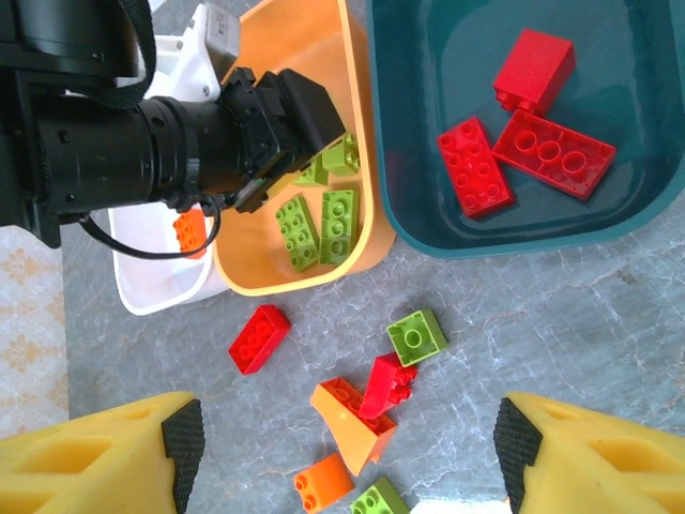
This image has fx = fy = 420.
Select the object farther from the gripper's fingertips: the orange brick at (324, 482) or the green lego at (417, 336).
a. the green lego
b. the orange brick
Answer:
b. the orange brick
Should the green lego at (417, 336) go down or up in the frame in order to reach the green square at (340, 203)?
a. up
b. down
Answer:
a. up
